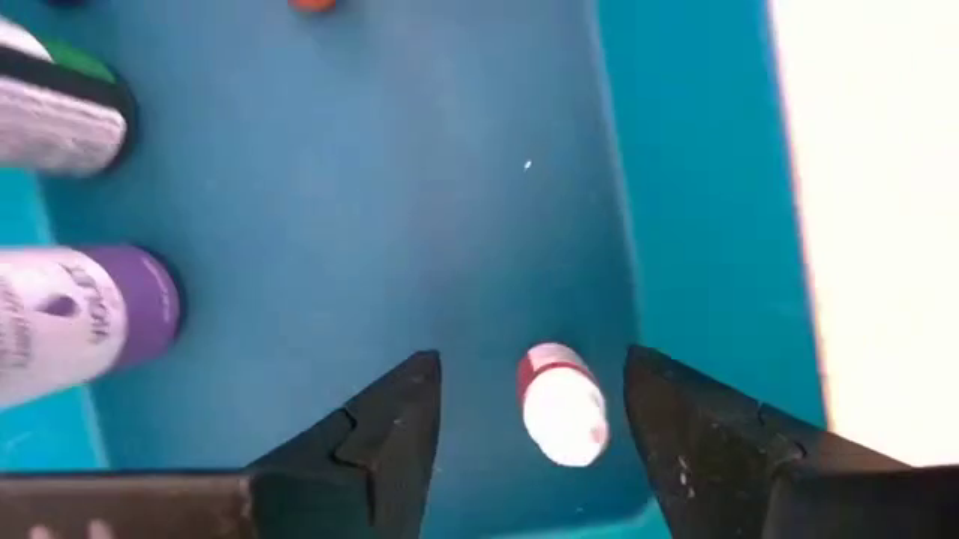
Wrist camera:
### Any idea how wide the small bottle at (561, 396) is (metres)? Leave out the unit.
0.017

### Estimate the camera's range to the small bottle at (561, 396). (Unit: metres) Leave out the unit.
0.099

